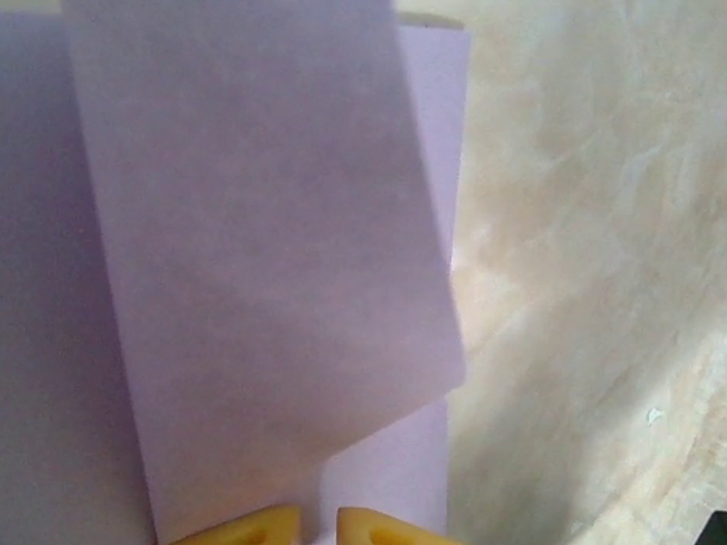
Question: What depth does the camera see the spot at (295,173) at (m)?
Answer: 0.073m from the camera.

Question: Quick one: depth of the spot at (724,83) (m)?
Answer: 0.181m, roughly.

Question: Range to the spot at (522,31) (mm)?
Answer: The spot at (522,31) sits about 104mm away.

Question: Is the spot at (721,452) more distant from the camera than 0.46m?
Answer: No.

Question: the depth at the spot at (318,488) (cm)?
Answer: About 9.1cm.

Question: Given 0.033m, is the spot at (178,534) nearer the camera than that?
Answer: No.

